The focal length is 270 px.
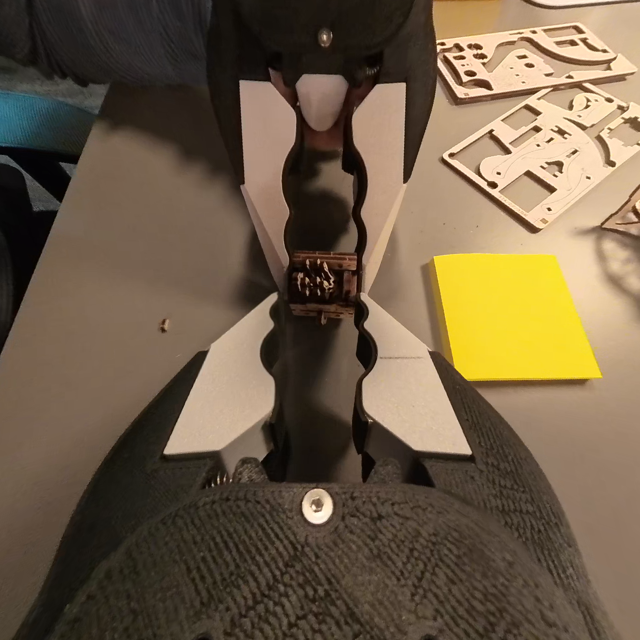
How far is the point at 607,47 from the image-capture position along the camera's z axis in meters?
0.251

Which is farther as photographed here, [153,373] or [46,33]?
[46,33]

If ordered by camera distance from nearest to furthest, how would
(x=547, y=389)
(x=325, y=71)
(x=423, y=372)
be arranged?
1. (x=423, y=372)
2. (x=325, y=71)
3. (x=547, y=389)

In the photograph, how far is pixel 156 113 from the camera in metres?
0.230

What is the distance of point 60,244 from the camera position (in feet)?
0.598

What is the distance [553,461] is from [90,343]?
259mm

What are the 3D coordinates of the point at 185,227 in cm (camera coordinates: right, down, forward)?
(-9.3, -6.4, 18.7)

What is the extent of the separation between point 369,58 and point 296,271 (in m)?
0.099

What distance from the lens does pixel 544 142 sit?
210 mm

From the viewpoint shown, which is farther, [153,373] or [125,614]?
[153,373]

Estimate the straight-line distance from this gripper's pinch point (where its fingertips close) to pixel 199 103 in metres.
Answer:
0.219

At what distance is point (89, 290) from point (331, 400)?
0.546 feet

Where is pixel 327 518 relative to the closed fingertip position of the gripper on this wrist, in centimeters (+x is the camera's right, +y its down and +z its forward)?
(0.2, 5.1, -10.3)

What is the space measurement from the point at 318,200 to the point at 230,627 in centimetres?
20.5

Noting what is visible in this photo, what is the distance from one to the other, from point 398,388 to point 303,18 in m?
0.144

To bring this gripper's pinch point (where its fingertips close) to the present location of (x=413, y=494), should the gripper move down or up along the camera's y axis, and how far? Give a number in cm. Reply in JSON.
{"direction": "down", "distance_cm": 4.7}

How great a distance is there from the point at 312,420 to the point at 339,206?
14.5 centimetres

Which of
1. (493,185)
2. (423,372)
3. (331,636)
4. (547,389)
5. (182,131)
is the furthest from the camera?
(182,131)

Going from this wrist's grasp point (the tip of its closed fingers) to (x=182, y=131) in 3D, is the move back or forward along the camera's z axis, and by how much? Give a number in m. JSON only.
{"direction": "forward", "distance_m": 0.068}

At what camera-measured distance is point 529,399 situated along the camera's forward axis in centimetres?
14.5

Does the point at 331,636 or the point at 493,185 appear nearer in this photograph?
the point at 331,636

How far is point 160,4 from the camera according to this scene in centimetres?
17.4

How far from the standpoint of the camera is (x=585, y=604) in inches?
1.66

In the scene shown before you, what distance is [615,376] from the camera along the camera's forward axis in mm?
149

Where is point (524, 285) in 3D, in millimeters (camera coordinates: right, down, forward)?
(123, -21, 162)

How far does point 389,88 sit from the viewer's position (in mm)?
118

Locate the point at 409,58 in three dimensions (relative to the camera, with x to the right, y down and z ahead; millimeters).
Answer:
(38, -112, 115)
